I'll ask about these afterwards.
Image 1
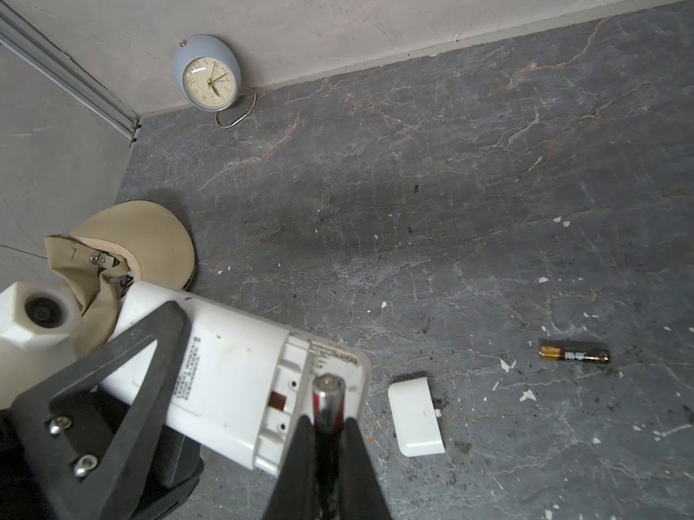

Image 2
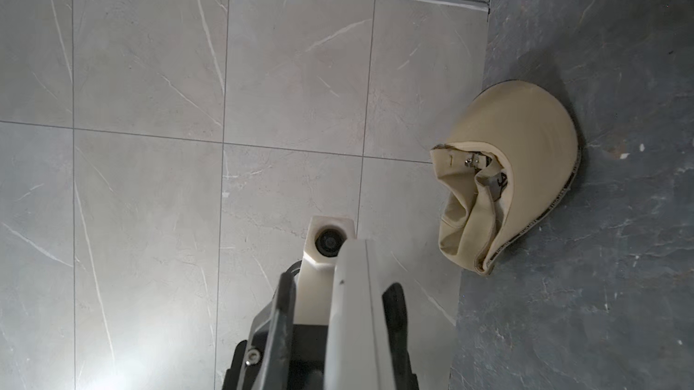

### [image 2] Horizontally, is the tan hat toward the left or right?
right

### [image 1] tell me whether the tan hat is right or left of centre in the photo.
left

